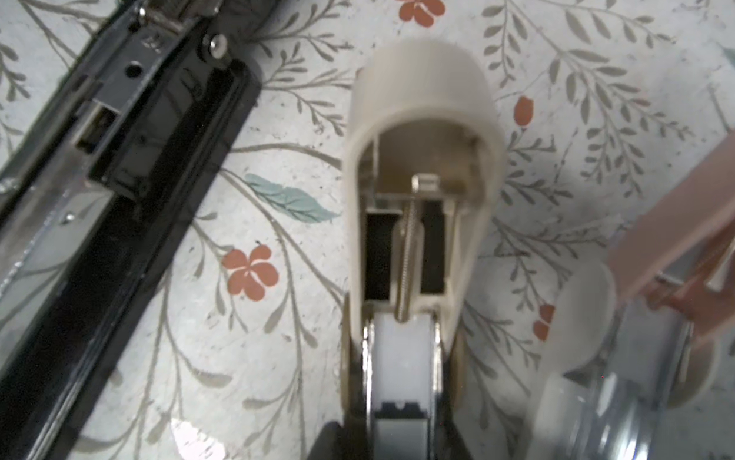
* **pixel (227, 424) distance from lens:** 4.3 inches
* **pixel (247, 48) z distance from camera:** 5.0 inches
* **depth at pixel (140, 298):** 4.4 inches
